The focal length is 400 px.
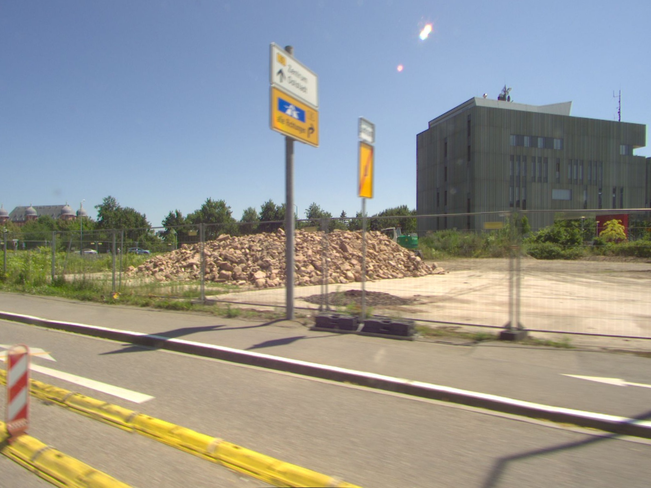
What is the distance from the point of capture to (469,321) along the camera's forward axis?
827 centimetres

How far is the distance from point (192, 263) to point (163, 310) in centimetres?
941

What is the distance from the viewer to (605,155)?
76.3 m

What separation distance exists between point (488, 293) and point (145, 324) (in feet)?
34.2

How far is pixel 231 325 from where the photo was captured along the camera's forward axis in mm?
7700

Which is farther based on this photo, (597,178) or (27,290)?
(597,178)

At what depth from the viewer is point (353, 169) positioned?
259 inches

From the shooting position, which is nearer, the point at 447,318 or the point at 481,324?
the point at 481,324

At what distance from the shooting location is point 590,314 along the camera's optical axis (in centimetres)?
935

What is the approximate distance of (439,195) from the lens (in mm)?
76408

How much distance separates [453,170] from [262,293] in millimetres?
66512

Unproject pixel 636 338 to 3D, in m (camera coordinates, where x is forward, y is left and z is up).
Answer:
(6.10, -4.54, -1.34)

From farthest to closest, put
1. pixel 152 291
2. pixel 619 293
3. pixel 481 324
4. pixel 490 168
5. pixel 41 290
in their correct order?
pixel 490 168 > pixel 619 293 > pixel 41 290 > pixel 152 291 > pixel 481 324

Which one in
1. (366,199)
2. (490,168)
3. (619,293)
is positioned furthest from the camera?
(490,168)

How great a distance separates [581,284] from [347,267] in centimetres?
938

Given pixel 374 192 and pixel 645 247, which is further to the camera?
pixel 645 247

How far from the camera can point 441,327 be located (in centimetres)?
766

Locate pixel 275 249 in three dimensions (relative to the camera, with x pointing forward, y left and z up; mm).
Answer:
(17341, 2197, -229)

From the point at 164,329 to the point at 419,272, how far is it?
15532mm

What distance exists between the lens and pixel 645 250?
4017 cm

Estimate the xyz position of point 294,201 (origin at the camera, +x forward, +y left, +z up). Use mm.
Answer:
(7817, 612, 801)

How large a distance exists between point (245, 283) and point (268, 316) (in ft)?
24.0

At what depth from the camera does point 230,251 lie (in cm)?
1866
